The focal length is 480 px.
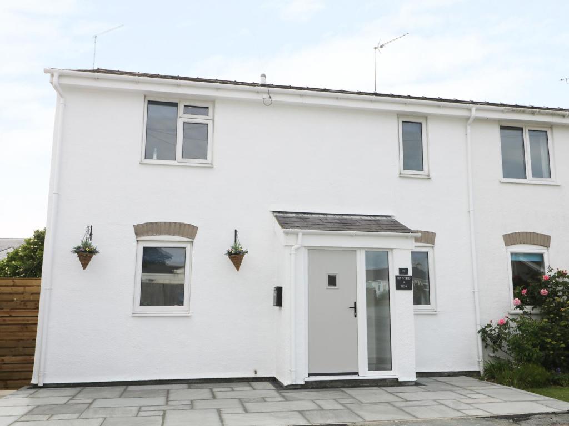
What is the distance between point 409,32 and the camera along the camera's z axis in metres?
10.2

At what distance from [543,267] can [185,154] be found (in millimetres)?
7367

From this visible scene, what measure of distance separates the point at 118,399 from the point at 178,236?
2704mm

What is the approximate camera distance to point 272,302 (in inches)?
324

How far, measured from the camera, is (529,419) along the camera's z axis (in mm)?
5922

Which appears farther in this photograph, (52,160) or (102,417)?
(52,160)

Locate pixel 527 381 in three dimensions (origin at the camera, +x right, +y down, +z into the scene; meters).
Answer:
(4.00, 2.78, 7.84)

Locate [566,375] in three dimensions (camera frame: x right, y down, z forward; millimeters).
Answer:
(4805, 2779, 8109)

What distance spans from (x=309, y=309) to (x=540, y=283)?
188 inches

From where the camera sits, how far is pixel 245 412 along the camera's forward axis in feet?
19.3

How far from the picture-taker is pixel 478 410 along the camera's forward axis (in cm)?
621

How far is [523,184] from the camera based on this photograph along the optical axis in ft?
31.8

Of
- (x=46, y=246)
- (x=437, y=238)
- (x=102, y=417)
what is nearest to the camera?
(x=102, y=417)

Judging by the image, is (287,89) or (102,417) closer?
(102,417)

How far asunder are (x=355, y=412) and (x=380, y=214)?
4010 millimetres

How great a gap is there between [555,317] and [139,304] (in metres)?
7.35

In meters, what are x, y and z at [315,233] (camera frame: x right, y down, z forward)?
(0.51, 0.34, 7.68)

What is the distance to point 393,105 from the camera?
912 centimetres

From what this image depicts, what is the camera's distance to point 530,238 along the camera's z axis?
951cm

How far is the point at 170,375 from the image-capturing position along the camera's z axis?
771 centimetres

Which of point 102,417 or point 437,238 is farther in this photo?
point 437,238

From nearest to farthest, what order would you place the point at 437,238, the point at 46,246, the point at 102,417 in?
the point at 102,417 < the point at 46,246 < the point at 437,238

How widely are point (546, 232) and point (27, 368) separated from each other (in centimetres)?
984
